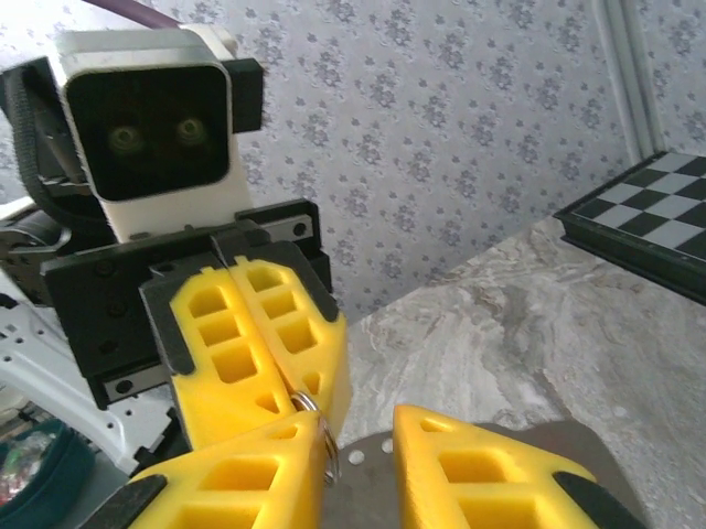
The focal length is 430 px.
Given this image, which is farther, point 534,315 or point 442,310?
point 442,310

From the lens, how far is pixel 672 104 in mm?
646

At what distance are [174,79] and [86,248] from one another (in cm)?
15.0

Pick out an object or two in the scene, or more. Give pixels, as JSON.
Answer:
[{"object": "keyring", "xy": [328, 441]}]

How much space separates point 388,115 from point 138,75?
58.3 cm

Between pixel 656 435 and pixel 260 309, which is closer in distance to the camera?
pixel 260 309

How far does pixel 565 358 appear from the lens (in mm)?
451

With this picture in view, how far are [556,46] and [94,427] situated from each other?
77.9 cm

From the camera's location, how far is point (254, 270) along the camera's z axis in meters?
0.138

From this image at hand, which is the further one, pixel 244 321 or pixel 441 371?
pixel 441 371

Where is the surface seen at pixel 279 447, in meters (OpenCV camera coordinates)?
(-0.013, 0.031, 0.073)

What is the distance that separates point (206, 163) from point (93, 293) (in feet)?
0.183

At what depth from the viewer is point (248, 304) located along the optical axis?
0.418 feet

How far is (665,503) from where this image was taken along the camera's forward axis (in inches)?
12.06

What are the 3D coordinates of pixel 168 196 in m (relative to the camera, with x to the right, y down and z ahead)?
(-0.065, -0.024, 0.149)

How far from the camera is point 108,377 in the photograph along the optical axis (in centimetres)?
15.5

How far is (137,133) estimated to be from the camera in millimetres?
124

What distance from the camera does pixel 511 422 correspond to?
0.421 meters
